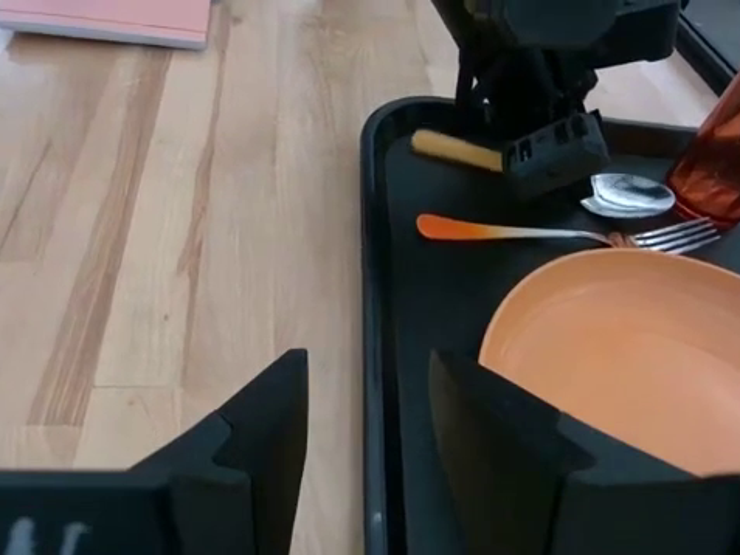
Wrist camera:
In this camera frame, is the yellow handle at (456, 148) above or below where the gripper is pointing, i.e. should it move up or down?
up
How far do the fingertips need to slide left or right to match up with the bowl at (666, 357)? I need it in centimetres.
19.3 right
Could you estimate how far the fork at (487, 231) is from the camera? I need it in centimetres. Digits only.
34.4
How far is it, along the gripper's heading, from the fingertips to the bowl at (666, 357)? I need it in centimetres. Digits only.
16.5
For this image, determine the depth of the yellow handle at (456, 148). I need it in centimetres. Digits only.
38.1
The yellow handle at (456, 148) sideways from the fingers: how far? I need it in centimetres.
9.1 right
